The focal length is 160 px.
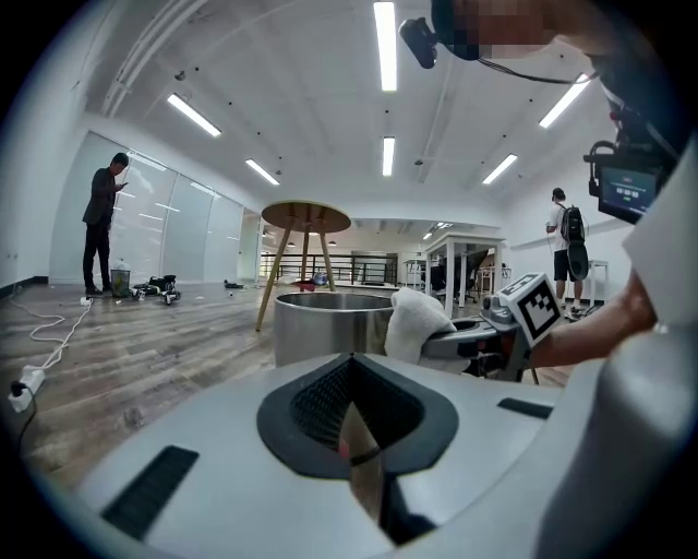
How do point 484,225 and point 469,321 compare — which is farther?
point 484,225

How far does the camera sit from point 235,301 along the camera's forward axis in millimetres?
1540

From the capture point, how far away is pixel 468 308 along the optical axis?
1.809m

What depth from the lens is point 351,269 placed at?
503.3cm

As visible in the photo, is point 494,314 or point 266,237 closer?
point 494,314

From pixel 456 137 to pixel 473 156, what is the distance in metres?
0.849

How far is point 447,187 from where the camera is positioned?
170.15 inches

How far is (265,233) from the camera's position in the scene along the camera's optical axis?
232.65 inches

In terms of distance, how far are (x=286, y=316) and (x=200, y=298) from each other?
1.938 m

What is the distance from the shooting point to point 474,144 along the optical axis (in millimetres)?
2600

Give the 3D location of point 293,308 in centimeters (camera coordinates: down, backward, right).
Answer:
(4.1, -20.8, -7.2)

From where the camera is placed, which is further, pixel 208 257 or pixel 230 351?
pixel 208 257

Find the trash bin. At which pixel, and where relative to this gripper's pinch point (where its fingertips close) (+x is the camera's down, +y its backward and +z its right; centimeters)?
(327, 325), offset (0.7, -9.0, -3.5)

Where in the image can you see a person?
(103,224)

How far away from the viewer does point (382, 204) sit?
182.72 inches

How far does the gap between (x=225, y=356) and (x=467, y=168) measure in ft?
18.869

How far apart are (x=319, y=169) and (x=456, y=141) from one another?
12.417ft

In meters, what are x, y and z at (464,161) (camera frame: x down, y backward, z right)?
(-2.996, -3.225, 2.952)

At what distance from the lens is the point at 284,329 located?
0.222 m
